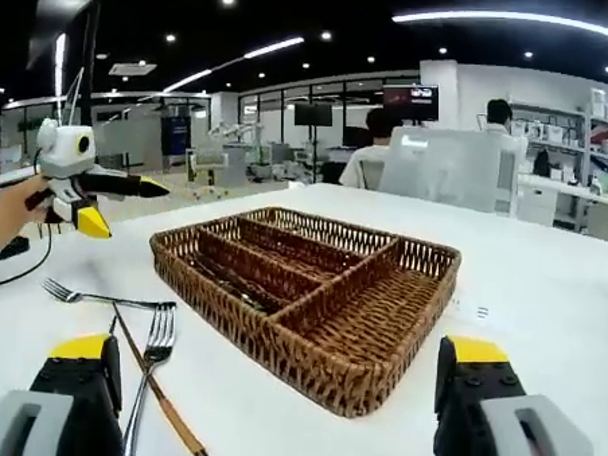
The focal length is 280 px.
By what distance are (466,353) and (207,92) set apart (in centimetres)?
628.6

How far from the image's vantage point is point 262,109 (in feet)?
17.970

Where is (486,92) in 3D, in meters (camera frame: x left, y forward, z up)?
(-3.372, 3.944, 2.356)

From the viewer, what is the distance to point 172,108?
5.005 m

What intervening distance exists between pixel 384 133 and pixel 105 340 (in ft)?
6.439

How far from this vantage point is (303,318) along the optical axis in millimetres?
241

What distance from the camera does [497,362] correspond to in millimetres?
75

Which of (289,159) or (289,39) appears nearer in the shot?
(289,39)

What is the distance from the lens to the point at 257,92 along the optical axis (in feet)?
17.805

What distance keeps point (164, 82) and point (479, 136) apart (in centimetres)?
590.2

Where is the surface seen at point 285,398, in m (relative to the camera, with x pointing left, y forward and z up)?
(0.011, 0.188, -0.130)

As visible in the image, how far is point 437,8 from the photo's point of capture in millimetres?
2633

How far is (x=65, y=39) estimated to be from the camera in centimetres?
231.9

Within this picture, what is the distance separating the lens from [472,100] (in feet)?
13.710

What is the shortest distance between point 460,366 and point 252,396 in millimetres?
164

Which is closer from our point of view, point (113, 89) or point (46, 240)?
point (46, 240)

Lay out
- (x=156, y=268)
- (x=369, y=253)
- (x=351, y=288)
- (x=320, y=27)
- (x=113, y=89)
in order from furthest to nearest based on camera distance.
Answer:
(x=113, y=89) > (x=320, y=27) > (x=369, y=253) > (x=156, y=268) > (x=351, y=288)

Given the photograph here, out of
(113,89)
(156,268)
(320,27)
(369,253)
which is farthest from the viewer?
(113,89)

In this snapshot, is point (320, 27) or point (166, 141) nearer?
point (320, 27)

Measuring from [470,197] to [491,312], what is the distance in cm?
65.3

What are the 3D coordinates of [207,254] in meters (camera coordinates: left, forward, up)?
(0.142, 0.407, -0.041)

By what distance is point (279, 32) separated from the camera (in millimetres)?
3886

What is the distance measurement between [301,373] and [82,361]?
15.1 centimetres
